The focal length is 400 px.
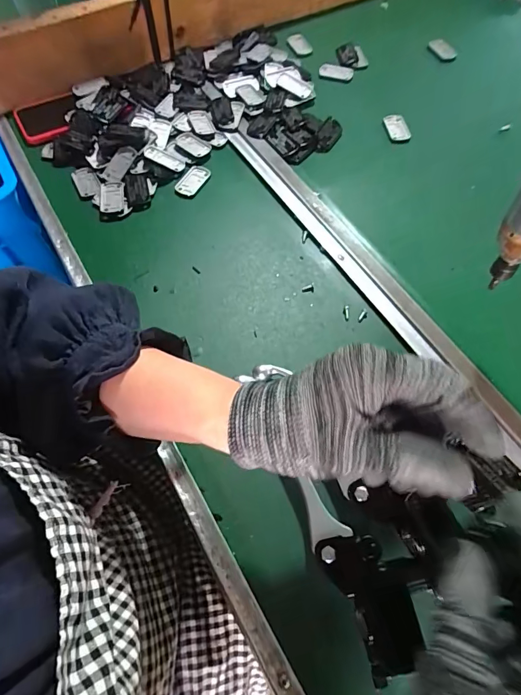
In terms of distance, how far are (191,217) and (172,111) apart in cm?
19.1

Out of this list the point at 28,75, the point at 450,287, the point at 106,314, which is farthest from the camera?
the point at 28,75

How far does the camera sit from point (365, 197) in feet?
1.72

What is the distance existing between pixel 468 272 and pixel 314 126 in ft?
0.92

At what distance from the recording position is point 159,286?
1.445 ft

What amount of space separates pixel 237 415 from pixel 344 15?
797mm

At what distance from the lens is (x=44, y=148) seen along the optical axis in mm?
535

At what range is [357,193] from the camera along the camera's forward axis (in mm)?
524

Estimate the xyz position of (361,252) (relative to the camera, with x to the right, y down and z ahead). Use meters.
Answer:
(0.115, -0.109, 0.454)

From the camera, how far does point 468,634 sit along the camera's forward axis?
0.17 meters

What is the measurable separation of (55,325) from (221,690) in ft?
1.25

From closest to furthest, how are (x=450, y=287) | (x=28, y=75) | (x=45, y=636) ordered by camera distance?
(x=45, y=636), (x=450, y=287), (x=28, y=75)

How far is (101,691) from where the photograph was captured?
0.19 m

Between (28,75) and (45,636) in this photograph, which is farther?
(28,75)

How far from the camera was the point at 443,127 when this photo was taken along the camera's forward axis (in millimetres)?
577

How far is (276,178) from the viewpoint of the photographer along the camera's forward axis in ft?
1.64

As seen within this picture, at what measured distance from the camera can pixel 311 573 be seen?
31.1 cm

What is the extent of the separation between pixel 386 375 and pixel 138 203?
0.41 metres

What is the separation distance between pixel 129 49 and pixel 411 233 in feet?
1.60

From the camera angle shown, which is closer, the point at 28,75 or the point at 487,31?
the point at 28,75

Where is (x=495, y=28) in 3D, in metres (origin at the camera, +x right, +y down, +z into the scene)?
(0.408, -0.552, 0.687)

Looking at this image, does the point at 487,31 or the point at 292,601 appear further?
the point at 487,31

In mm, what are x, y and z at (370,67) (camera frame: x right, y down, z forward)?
(173, -440, 625)
